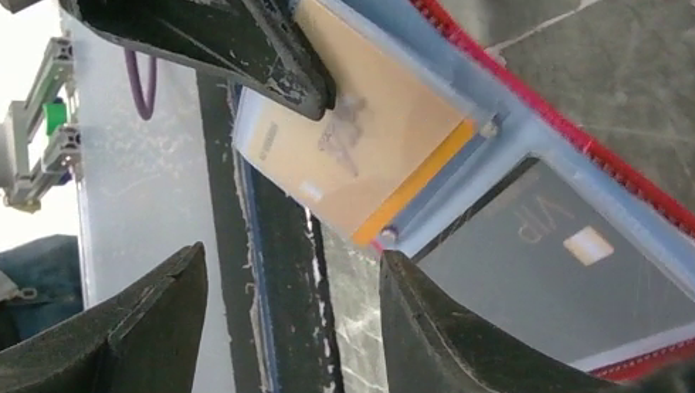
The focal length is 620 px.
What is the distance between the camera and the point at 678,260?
0.140 m

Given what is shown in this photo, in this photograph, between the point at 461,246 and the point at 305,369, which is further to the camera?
the point at 305,369

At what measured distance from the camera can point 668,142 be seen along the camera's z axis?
18.1 cm

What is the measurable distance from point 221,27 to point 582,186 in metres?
0.100

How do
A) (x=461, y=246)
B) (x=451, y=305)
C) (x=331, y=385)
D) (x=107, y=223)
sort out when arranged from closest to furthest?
1. (x=451, y=305)
2. (x=461, y=246)
3. (x=331, y=385)
4. (x=107, y=223)

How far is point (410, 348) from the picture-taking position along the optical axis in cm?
9.9

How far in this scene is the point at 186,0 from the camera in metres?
0.165

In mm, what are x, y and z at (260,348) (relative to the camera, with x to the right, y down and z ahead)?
(-54, 93, 379)

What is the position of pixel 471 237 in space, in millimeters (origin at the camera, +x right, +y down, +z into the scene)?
(35, 11, 176)

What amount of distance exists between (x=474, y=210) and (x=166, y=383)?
9.4 cm

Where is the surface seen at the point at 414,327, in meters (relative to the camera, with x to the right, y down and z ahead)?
(0.010, 0.020, 0.096)

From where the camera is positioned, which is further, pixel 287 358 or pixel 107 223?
pixel 107 223

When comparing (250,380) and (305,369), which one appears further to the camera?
(250,380)

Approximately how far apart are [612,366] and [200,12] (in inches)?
5.79

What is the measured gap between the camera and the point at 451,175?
0.164 metres

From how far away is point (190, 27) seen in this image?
17.1 centimetres

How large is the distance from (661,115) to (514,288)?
0.218 ft

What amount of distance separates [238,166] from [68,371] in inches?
12.71

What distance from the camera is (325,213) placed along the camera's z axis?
0.684 ft

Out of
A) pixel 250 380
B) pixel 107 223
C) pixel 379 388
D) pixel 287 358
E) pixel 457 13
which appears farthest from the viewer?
pixel 107 223

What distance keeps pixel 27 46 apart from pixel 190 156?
2.389 metres

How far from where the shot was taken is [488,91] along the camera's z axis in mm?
148

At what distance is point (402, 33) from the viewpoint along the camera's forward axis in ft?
0.506
